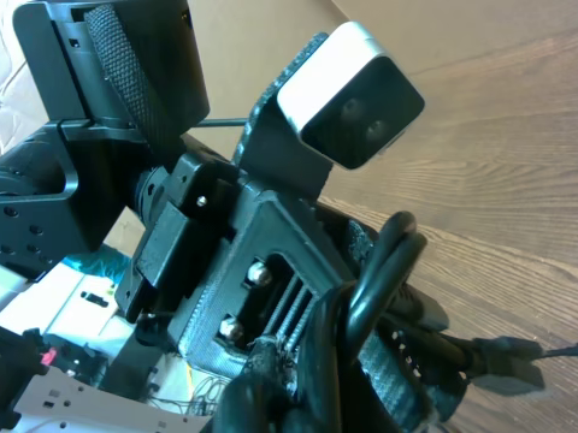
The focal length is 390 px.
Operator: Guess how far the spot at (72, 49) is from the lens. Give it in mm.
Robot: 166mm
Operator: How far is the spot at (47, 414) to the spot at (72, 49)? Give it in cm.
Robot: 34.8cm
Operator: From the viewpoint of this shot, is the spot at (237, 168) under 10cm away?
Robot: no
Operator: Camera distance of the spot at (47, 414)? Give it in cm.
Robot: 37.1cm
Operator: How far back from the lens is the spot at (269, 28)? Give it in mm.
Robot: 938mm
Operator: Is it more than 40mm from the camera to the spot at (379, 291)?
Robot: yes
